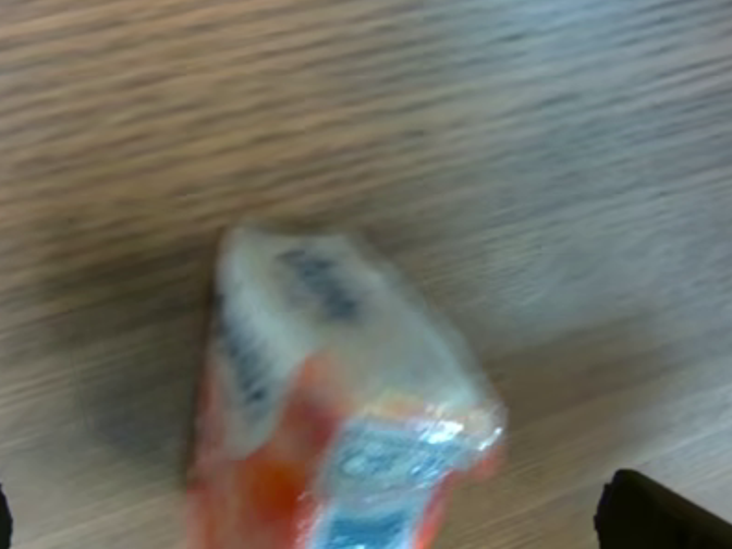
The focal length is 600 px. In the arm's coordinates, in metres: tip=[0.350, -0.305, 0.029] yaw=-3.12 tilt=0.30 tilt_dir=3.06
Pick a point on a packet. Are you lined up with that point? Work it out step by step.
Packet: pixel (352, 409)
Where the gripper would land: (299, 504)
Error right in the image: about 0.002 m
Error up in the image: about 0.030 m
Image right, in the arm's axes = (cos(yaw), sin(yaw)) = (cos(-3.12), sin(-3.12)) = (-1.000, -0.022)
Image up, in the arm's axes = (-sin(yaw), cos(yaw)) = (0.022, -1.000)
Move = error right * image right + error up * image up = 0.002 * (-1.000, -0.022) + 0.030 * (0.022, -1.000) = (-0.001, -0.030) m
New position = tip + move = (0.350, -0.305) + (-0.001, -0.030) = (0.349, -0.335) m
Length of the move = sqrt((-0.001)^2 + (-0.030)^2) = 0.030 m
Lined up (within 0.02 m)? 0.030 >= 0.02, so no
